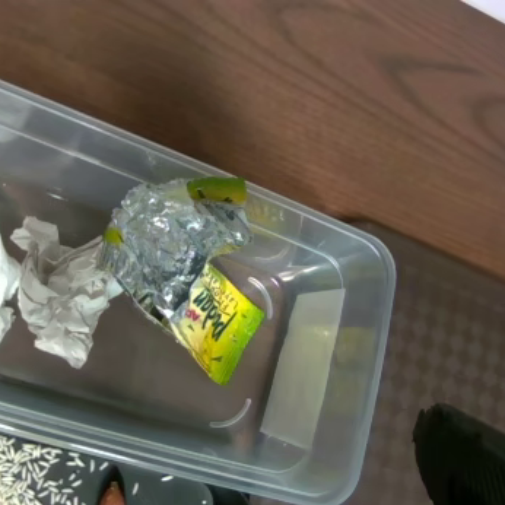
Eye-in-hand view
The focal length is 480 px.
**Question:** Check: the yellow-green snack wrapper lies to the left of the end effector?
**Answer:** no

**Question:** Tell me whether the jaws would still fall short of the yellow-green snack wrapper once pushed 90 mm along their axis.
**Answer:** yes

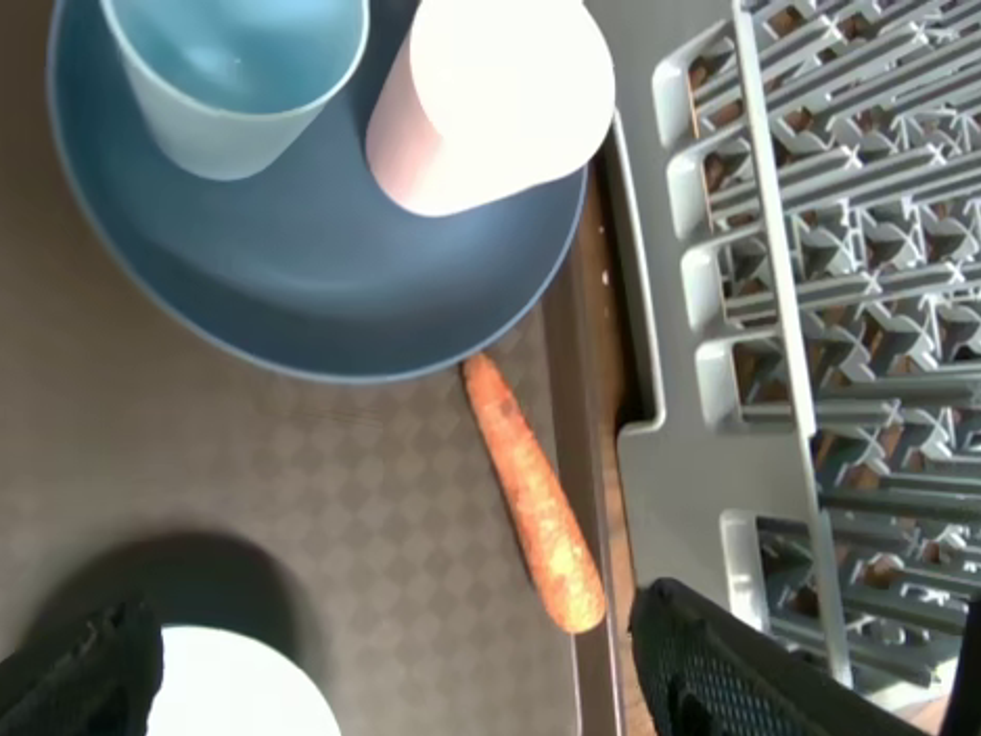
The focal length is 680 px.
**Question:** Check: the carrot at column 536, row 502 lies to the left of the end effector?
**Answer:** no

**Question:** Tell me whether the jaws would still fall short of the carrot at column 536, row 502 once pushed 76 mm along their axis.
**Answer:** yes

